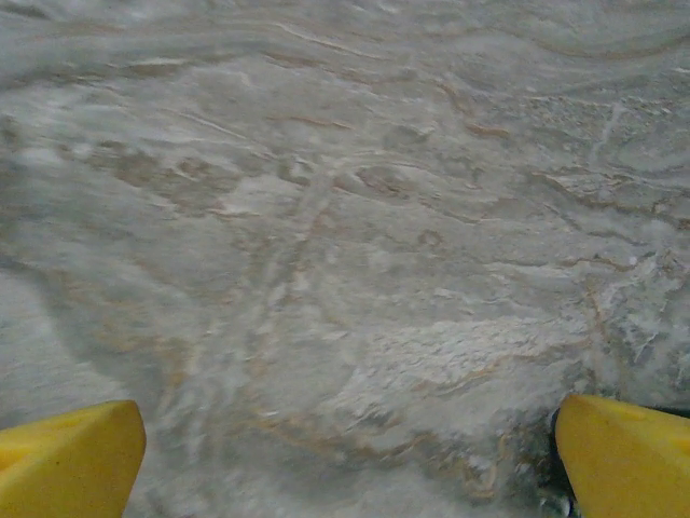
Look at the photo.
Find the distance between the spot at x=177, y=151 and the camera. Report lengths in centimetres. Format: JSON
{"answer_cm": 30.9}
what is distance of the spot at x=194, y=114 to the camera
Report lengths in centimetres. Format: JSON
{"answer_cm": 31.9}
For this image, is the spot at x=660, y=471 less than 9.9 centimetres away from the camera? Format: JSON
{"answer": true}
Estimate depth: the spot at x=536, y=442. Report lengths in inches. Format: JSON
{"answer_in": 8.9}
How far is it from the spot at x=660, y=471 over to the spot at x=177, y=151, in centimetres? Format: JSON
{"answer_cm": 32.0}
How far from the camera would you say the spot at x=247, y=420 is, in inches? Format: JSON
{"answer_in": 9.5}
